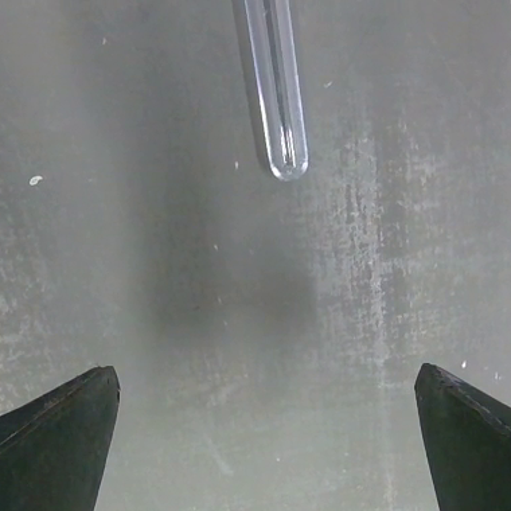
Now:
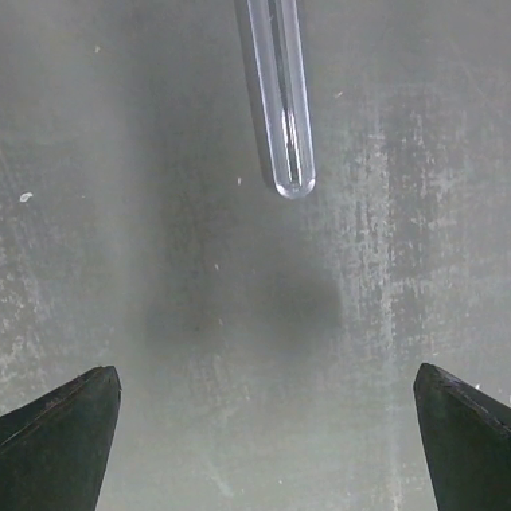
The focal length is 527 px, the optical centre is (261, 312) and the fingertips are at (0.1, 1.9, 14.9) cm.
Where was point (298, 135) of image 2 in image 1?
[292, 121]
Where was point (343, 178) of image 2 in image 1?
[334, 162]
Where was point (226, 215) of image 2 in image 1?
[225, 197]
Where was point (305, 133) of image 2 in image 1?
[298, 119]
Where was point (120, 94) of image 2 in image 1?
[125, 83]
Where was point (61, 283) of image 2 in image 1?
[67, 263]
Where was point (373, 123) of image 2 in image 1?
[360, 111]
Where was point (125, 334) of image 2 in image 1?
[129, 313]
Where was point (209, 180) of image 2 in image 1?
[208, 164]
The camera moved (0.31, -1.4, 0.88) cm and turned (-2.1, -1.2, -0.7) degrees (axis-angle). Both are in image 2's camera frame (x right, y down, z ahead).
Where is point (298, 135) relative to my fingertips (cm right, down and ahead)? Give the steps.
Same point in image 1: (292, 121)
Lens distortion: small
Corrected for the turn = (292, 121) rotated by (2.1, 1.2, 0.7) degrees = (306, 99)
Disparity in y = 99 - 135 = -36 px
Pixels from centre = 99 - 312 = -213 px
Depth = (focal length * move down - pixels from centre * move ahead) / disparity = (527 * (-1.4) - (-213) * 0.88) / (-36) = (-737.8 - (-187.44)) / (-36) = -550.36 / (-36) = 15.3 cm
Right of the camera = (x - centre x) * depth / focal length = (298 - 261) * 15.3 / 527 = 1.1 cm
Down from the camera = (y - centre y) * depth / focal length = (135 - 312) * 15.3 / 527 = -5.1 cm
From the fingertips = (right, down, depth) - fingertips = (1.1, -5.1, 15.3) - (0.1, 1.9, 14.9) = (1.0, -7.0, 0.4) cm
Between the fingers? no
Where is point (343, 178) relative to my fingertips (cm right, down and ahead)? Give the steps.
Same point in image 1: (334, 162)
Lens distortion: small
Corrected for the turn = (334, 162) rotated by (2.1, 1.2, 0.7) degrees = (348, 141)
Disparity in y = 141 - 178 = -37 px
Pixels from centre = 141 - 312 = -171 px
Depth = (focal length * move down - pixels from centre * move ahead) / disparity = (527 * (-1.4) - (-171) * 0.88) / (-37) = (-737.8 - (-150.48)) / (-37) = -587.32 / (-37) = 15.9 cm
Right of the camera = (x - centre x) * depth / focal length = (343 - 261) * 15.9 / 527 = 2.5 cm
Down from the camera = (y - centre y) * depth / focal length = (178 - 312) * 15.9 / 527 = -4.0 cm
From the fingertips = (right, down, depth) - fingertips = (2.5, -4.0, 15.9) - (0.1, 1.9, 14.9) = (2.4, -5.9, 1.0) cm
Between the fingers? no
